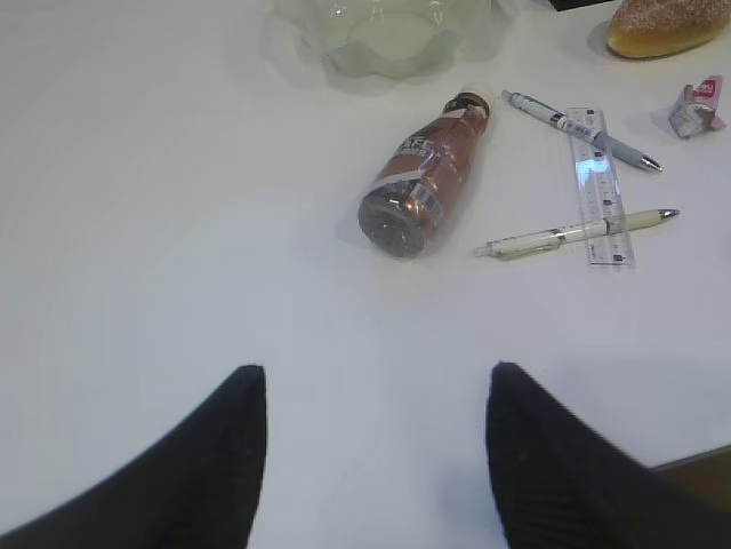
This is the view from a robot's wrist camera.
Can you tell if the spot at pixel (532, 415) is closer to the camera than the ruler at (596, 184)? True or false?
true
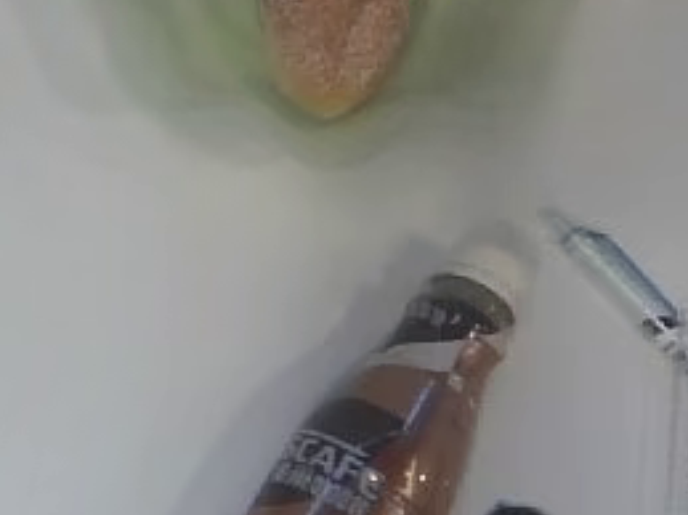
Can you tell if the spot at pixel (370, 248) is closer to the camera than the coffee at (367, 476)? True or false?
false
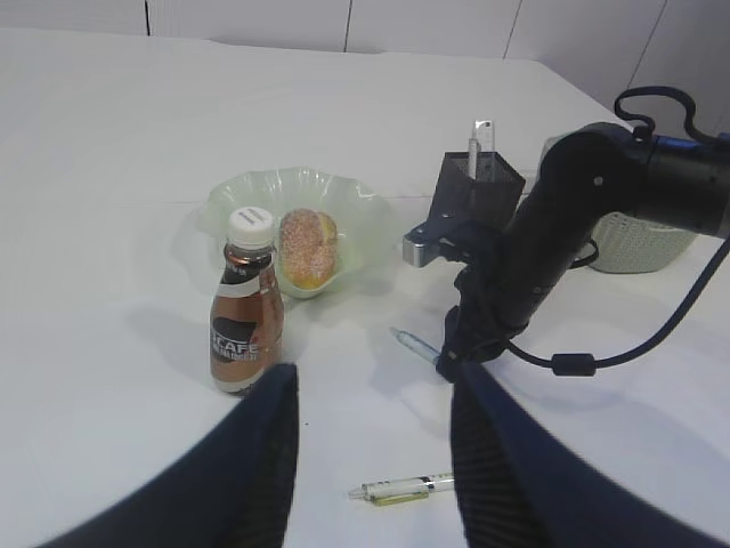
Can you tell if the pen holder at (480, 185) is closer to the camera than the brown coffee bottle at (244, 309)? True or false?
false
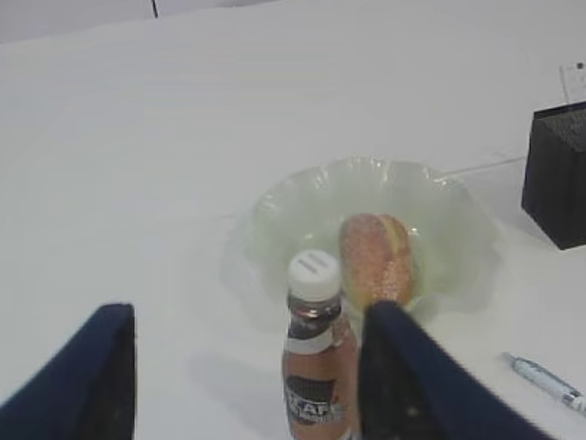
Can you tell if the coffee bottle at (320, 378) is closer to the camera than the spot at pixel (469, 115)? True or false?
true
